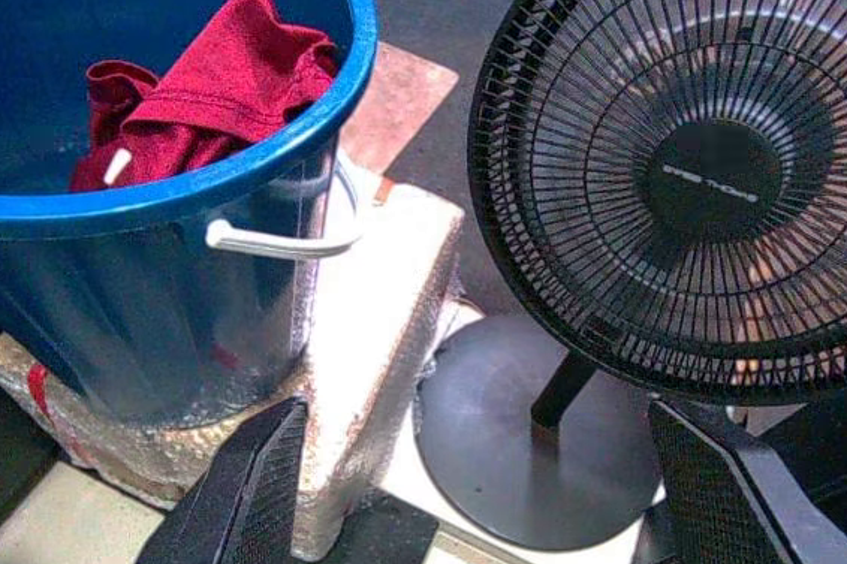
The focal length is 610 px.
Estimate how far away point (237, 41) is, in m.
0.372
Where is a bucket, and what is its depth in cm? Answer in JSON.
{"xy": [162, 295], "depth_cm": 32.9}
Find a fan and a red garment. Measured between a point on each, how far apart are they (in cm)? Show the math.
Fan: pixel (680, 139), depth ≈ 38.2 cm
Red garment: pixel (255, 71), depth ≈ 38.0 cm
Gap in the image plane ≈ 27.0 cm
Depth gap = 38.2 - 38.0 = 0.2 cm
Straight-line distance = sqrt(gap in the image plane^2 + depth gap^2) = sqrt(27.0^2 + 0.2^2) = 27.0 cm
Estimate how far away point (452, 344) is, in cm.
85.9
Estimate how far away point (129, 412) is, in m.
0.490
